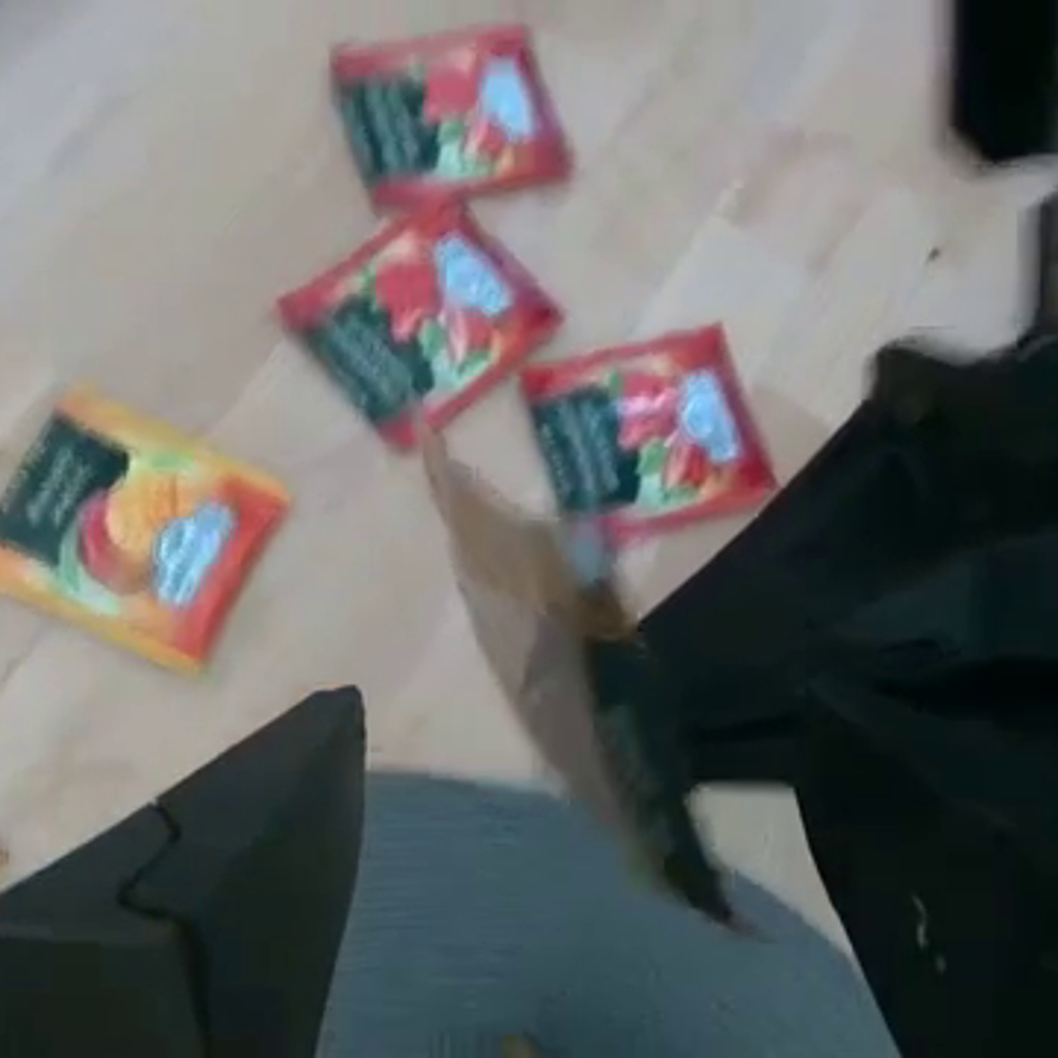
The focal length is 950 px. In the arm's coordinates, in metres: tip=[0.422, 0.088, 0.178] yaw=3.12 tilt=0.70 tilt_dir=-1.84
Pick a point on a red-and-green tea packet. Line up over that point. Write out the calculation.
Red-and-green tea packet: at (427, 312)
Spot straight below the gripper: (572, 705)
Offset right in the picture ≈ 0.005 m, after correcting for the viewing angle (in raw pixels, the point is left of the landing spot)
Offset up in the picture ≈ 0.156 m
Picture right, in the arm's axes = (cos(yaw), sin(yaw)) = (cos(3.12), sin(3.12)) = (-1.000, 0.022)
Picture up, in the arm's axes = (-sin(yaw), cos(yaw)) = (-0.022, -1.000)
Move = offset right * picture right + offset up * picture up = 0.005 * (-1.000, 0.022) + 0.156 * (-0.022, -1.000) = (-0.008, -0.156) m
Goal = tip + move = (0.422, 0.088) + (-0.008, -0.156) = (0.414, -0.068) m
Distance to move = sqrt((-0.008)^2 + (-0.156)^2) = 0.156 m
Lined up already (within 0.02 m)? 0.156 >= 0.02, so no
